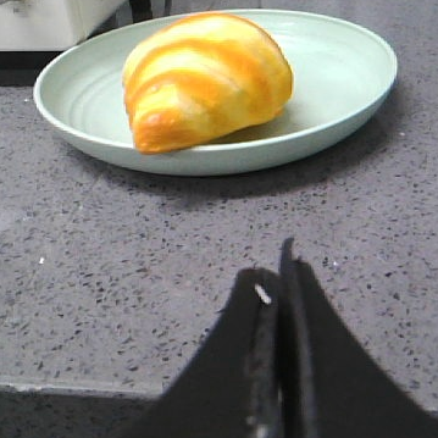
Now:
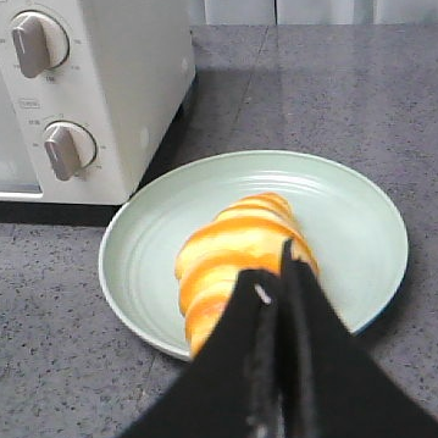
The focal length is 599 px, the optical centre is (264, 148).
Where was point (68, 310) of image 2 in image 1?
[0, 147]
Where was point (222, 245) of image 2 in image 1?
[176, 35]
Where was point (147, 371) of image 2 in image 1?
[86, 190]
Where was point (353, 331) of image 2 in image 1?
[332, 125]
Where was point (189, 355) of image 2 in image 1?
[134, 148]
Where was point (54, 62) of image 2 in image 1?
out of view
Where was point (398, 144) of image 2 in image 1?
[385, 20]
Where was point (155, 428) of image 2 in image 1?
on the gripper
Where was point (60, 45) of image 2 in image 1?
out of view
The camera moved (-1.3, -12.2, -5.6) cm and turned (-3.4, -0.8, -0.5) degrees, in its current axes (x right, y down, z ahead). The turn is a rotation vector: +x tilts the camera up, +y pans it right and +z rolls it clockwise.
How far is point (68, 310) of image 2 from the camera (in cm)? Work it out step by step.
Same point in image 1: (0, 147)
Lens distortion: small
With the camera's turn undone = (0, 147) rotated by (3.4, 0.8, 0.5) degrees = (10, 109)
Shift in y = 109 - 310 = -201 px
Pixels from centre = 109 - 148 = -39 px
Depth = (focal length * move down - pixels from centre * move ahead) / shift = (599 * (-12.2) - (-39) * (-5.6)) / (-201) = (-7307.8 - 218.4) / (-201) = -7526.2 / (-201) = 37.4 cm
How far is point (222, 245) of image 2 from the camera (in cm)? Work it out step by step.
Same point in image 1: (176, 35)
Lens distortion: small
With the camera's turn undone = (176, 35) rotated by (3.4, 0.8, 0.5) degrees = (185, -3)
Shift in y = -3 - 245 = -248 px
Pixels from centre = -3 - 148 = -151 px
Depth = (focal length * move down - pixels from centre * move ahead) / shift = (599 * (-12.2) - (-151) * (-5.6)) / (-248) = (-7307.8 - 845.6) / (-248) = -8153.4 / (-248) = 32.9 cm
